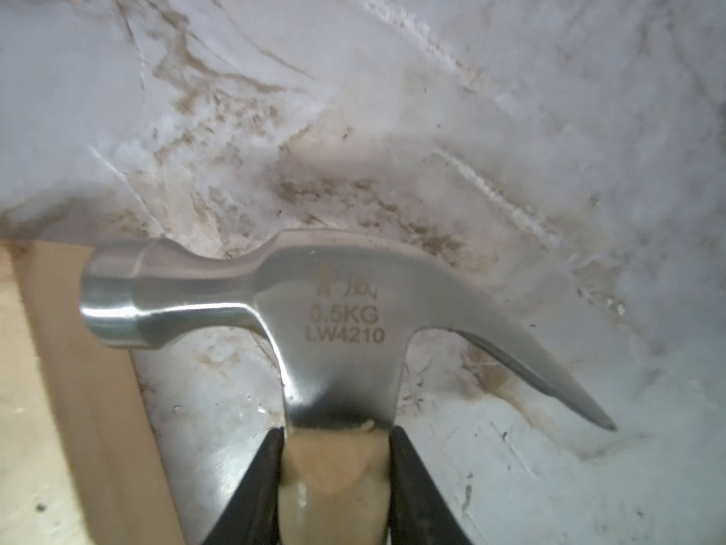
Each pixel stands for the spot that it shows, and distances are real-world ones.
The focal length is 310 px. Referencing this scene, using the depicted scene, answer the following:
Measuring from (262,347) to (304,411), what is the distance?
2.69 inches

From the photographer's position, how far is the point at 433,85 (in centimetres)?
14.4

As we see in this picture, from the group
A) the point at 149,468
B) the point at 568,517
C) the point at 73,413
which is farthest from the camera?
the point at 568,517

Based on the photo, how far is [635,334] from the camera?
0.486 ft

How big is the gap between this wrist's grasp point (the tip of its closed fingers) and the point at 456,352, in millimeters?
70

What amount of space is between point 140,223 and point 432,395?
0.498 feet

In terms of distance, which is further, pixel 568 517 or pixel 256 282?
pixel 568 517

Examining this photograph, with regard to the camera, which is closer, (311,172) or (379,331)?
(379,331)

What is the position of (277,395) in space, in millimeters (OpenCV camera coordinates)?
(-39, 51, 134)

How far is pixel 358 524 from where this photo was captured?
7.2 centimetres

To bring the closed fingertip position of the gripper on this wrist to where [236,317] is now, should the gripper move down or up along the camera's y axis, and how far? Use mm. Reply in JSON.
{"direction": "up", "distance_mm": 40}

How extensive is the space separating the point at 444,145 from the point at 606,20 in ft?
0.303

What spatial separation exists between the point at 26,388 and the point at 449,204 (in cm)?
17.1

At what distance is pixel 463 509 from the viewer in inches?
5.53

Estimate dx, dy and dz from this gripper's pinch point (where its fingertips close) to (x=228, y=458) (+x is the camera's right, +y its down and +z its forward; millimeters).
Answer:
(-52, 26, 35)

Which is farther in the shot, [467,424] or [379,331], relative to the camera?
[467,424]

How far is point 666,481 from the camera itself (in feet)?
0.484

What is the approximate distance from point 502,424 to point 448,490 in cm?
3.6

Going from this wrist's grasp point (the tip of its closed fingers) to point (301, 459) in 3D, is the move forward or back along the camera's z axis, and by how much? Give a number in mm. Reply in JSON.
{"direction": "back", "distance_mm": 24}

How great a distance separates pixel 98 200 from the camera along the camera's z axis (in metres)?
0.131

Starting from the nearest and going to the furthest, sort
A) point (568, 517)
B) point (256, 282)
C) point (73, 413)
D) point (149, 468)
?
point (256, 282) → point (73, 413) → point (149, 468) → point (568, 517)

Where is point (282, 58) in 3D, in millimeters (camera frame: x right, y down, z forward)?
(-38, -93, 139)

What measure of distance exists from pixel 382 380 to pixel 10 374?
0.122 meters

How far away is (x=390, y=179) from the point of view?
0.464ft

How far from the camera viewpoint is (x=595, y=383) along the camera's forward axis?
0.146m

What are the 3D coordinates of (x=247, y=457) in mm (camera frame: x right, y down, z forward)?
(-52, 76, 131)

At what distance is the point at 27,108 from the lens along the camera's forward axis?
0.130m
